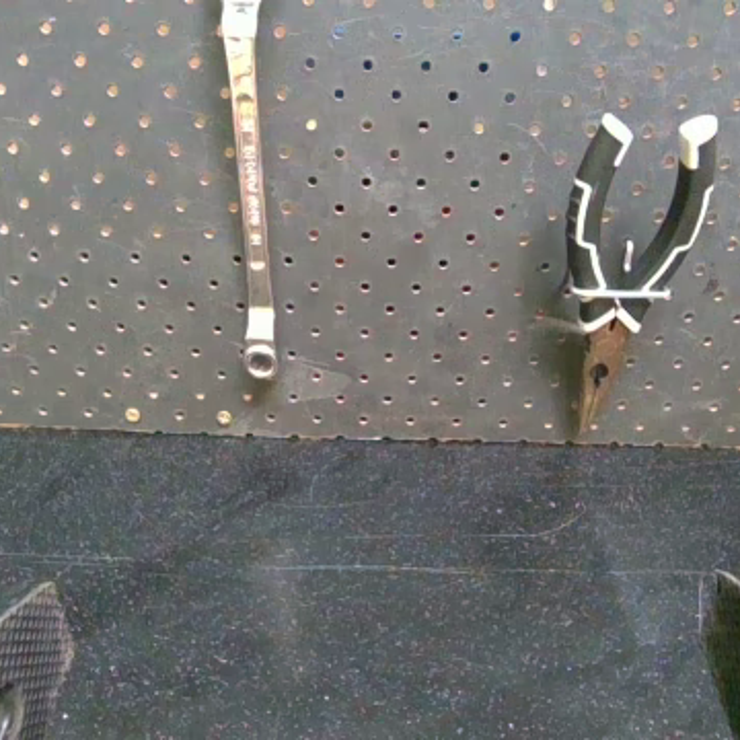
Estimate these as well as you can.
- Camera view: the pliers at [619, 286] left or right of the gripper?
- right
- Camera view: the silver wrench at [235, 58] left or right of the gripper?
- left
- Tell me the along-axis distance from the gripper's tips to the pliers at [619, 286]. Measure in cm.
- 22.9 centimetres
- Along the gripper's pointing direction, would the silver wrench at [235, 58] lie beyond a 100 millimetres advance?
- yes
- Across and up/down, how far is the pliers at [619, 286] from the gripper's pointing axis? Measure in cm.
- right 10.1 centimetres, down 2.8 centimetres
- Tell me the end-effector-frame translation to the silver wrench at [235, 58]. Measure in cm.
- left 7.2 centimetres, up 6.7 centimetres, forward 23.3 centimetres
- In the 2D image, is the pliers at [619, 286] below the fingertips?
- no
